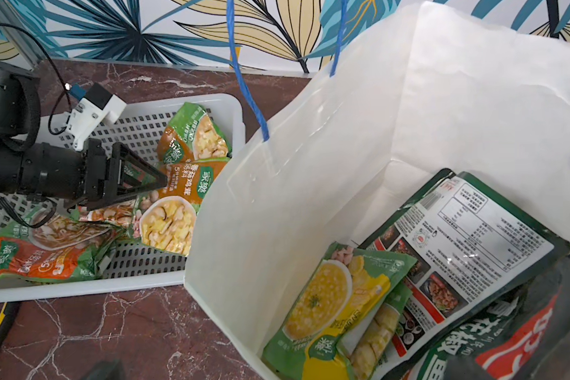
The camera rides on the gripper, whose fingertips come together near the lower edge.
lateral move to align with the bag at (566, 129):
right: 22.3 cm
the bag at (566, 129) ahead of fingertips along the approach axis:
19.5 cm
